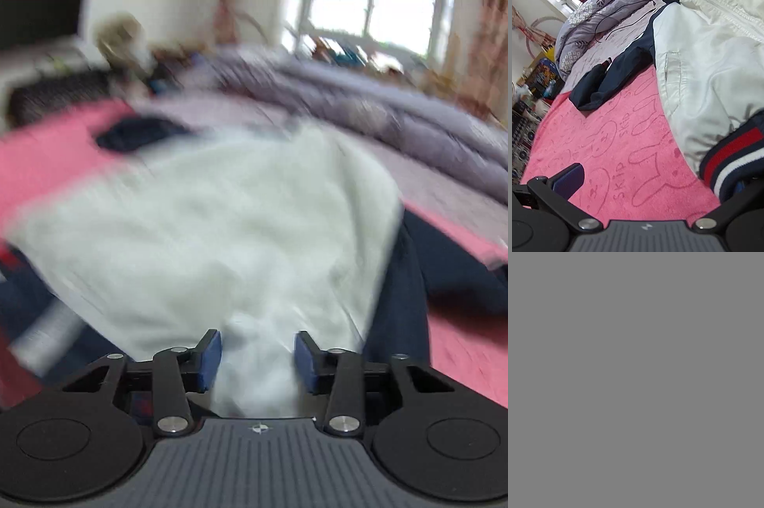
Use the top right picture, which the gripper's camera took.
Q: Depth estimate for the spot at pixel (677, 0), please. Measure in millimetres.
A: Around 413 millimetres.
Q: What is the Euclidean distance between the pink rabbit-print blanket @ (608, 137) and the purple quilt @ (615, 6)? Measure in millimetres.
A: Around 891 millimetres.
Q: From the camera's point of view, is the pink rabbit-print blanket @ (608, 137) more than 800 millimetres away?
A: No.
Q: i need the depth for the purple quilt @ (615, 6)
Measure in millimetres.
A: Around 926 millimetres.
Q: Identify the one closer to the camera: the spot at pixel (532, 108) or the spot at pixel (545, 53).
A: The spot at pixel (532, 108).
